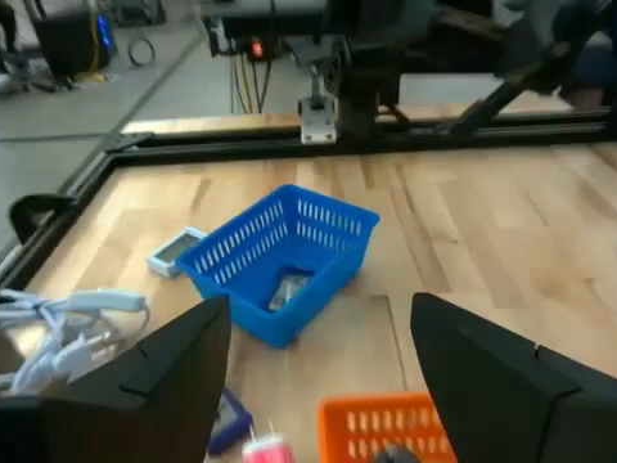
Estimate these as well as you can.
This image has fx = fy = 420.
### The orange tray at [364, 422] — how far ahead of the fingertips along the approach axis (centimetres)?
9.2 centimetres from the fingertips.

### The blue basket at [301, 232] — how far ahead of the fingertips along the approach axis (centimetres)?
32.2 centimetres from the fingertips.

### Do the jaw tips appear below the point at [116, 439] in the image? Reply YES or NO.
NO.

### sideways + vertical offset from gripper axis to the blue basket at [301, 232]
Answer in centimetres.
Move the gripper 0.4 centimetres right and 9.2 centimetres down.

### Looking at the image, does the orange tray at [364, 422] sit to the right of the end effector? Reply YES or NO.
YES.

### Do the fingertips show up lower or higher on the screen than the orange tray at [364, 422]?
The fingertips are higher in the picture.

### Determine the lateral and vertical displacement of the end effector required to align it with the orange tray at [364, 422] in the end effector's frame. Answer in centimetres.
Aligning the claw with the orange tray at [364, 422] in the end effector's frame takes 3.4 centimetres right and 12.7 centimetres down.

